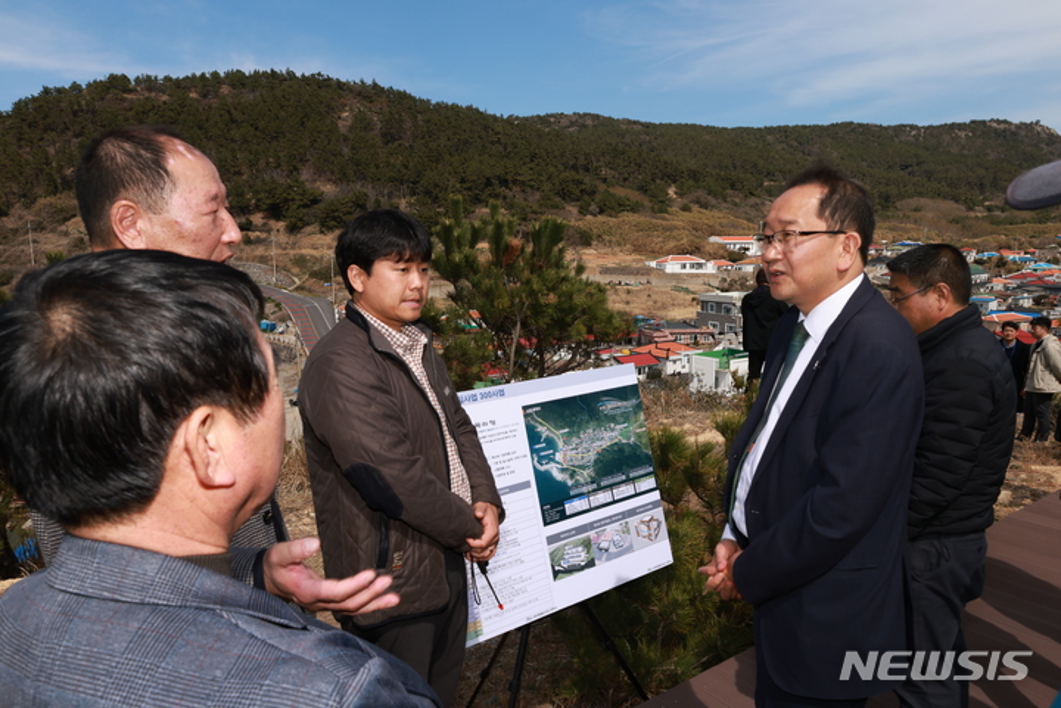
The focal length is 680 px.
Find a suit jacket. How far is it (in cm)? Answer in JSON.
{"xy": [834, 500], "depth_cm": 101.2}
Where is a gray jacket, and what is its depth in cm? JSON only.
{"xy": [388, 465], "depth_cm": 116.3}
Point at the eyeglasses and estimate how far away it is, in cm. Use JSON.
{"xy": [784, 236], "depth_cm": 118.8}
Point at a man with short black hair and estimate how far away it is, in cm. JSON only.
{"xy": [204, 227], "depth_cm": 114.5}
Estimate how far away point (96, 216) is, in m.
1.104
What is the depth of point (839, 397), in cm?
104.8
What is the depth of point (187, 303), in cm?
60.3
